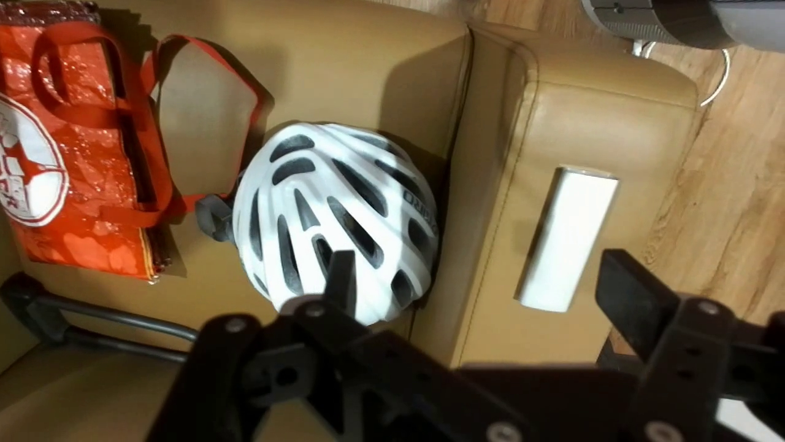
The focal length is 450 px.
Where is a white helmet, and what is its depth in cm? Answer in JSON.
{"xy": [338, 215], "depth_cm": 40.6}
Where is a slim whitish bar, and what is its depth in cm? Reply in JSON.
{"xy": [567, 239], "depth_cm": 27.0}
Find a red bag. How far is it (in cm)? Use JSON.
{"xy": [80, 153], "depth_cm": 47.7}
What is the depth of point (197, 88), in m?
0.47
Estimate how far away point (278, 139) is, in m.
0.43
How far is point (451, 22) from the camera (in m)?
0.51
